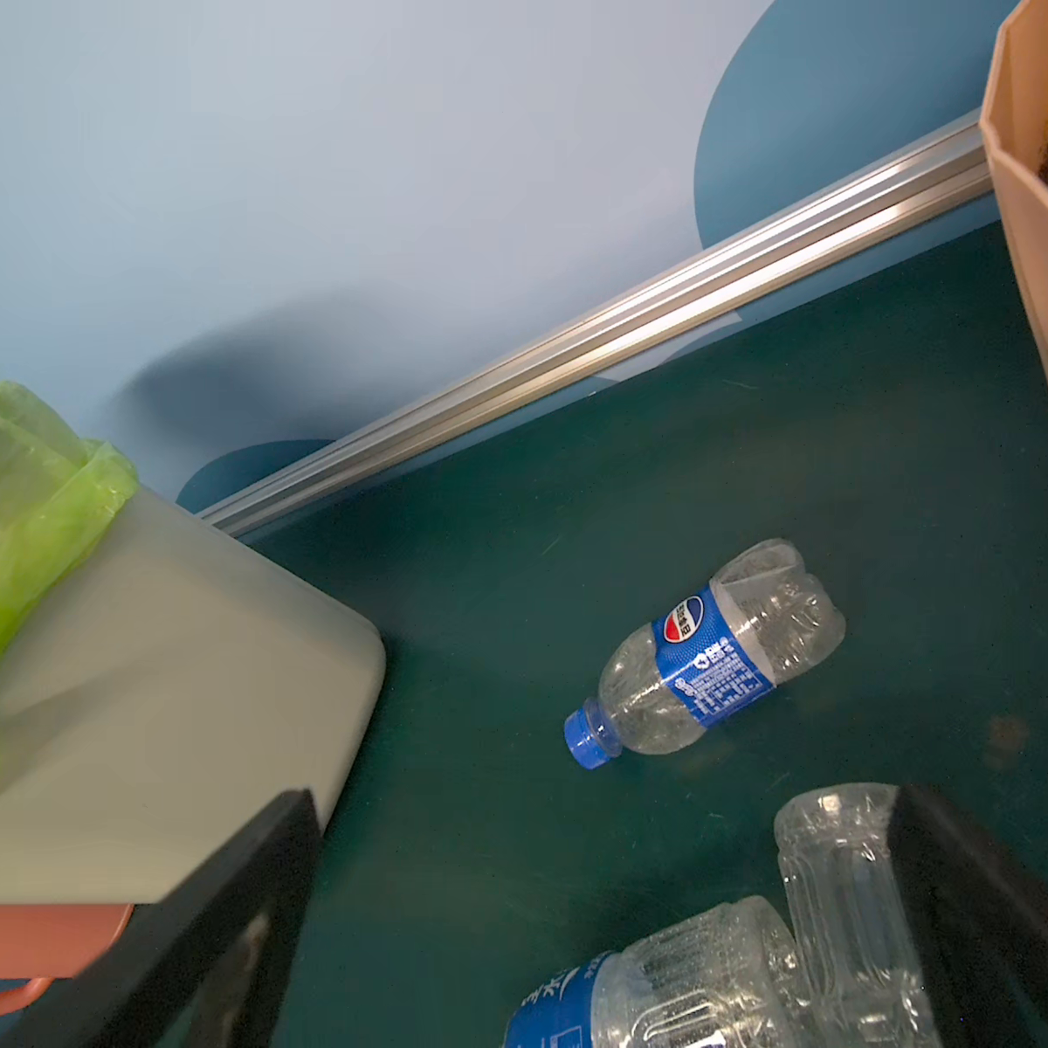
1. If you were aiming the camera, would you swing it left or right to put the pink cup dead centre?
left
2. A tray lid slides in from the camera's right side. Which is hidden first: the blue-labelled bottle @ [760, 623] or the pink cup?
the blue-labelled bottle
3. Considering only the blue-labelled bottle @ [760, 623] and the pink cup, is the pink cup in the foreground or the background?
the background
